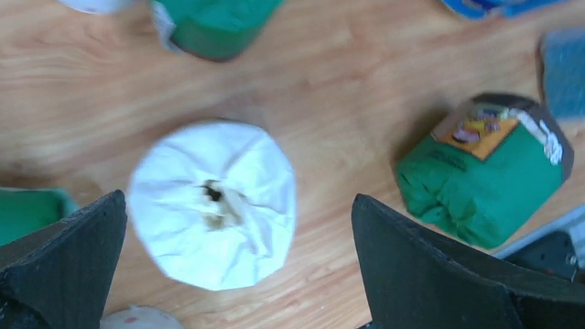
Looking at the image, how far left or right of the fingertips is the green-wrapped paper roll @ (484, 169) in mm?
Right by 208 mm.
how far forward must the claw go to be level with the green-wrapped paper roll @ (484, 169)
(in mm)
121 mm.
